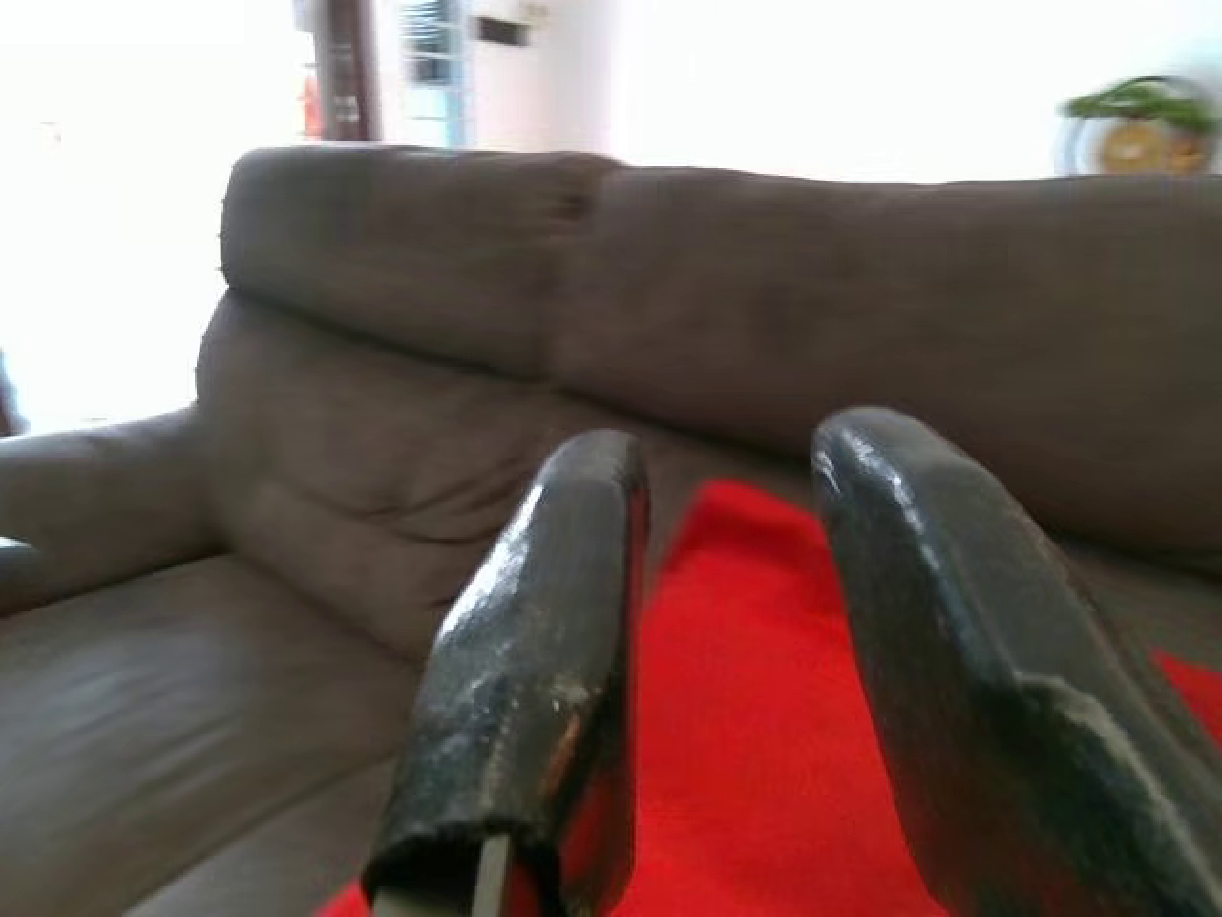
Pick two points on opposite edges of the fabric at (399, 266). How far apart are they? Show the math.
Physical size ≈ 20.1 cm
Opposite edges: (383, 340), (426, 152)
Apparent size = √((426 − 383)² + (340 − 152)²) = 193 px
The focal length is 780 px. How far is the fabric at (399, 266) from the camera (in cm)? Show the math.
Depth = focal length × physical size / apparent size = 780 × 20.1 / 193 = 81.2 cm
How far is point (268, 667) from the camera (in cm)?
77.9
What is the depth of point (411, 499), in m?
0.797
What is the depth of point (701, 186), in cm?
60.6
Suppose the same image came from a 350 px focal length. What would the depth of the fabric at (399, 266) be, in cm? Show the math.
Depth = focal length × physical size / apparent size = 350 × 20.1 / 193 = 36.5 cm
